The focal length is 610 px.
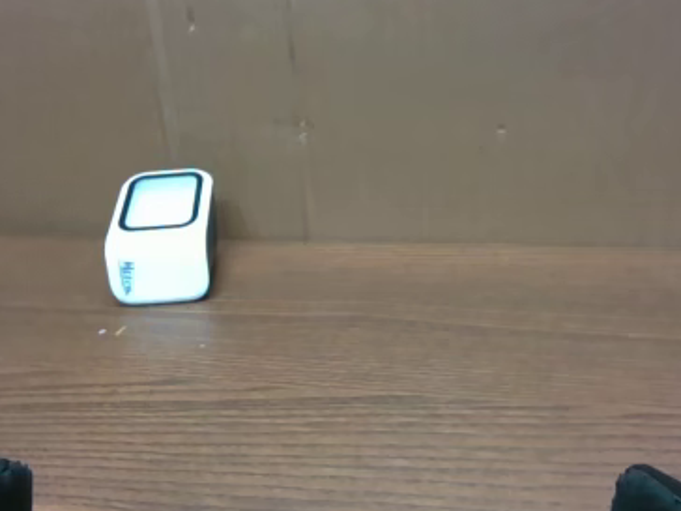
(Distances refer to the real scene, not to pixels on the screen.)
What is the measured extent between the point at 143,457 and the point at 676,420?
12.79 inches

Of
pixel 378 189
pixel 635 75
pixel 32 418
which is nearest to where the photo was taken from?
pixel 32 418

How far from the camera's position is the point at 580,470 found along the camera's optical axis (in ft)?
1.103

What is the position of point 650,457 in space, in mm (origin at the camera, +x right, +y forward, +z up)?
(175, 343, -114)

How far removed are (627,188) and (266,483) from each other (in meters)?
0.427

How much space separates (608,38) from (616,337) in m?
0.253

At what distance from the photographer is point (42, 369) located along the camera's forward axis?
457 mm

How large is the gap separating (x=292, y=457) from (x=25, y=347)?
0.881ft

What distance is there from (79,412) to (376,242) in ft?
1.120

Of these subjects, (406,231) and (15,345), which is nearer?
(15,345)

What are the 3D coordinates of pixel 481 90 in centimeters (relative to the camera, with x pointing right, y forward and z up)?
(12.8, 55.6, 14.9)

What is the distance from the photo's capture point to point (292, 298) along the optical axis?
1.775 feet

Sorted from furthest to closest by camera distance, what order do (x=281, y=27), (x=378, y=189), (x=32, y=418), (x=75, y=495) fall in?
(x=378, y=189) → (x=281, y=27) → (x=32, y=418) → (x=75, y=495)

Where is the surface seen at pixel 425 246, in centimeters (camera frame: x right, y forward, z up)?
(8.7, 62.7, 0.9)

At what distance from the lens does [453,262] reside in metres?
0.586

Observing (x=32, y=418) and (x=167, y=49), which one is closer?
(x=32, y=418)

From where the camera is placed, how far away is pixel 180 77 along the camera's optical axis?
608 millimetres

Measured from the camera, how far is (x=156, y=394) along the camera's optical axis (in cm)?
42.2

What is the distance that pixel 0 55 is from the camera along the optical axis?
0.637 metres

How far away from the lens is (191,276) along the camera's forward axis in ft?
1.727

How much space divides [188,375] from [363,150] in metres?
0.284

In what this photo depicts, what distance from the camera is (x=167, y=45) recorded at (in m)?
0.596

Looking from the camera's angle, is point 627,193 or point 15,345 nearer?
point 15,345
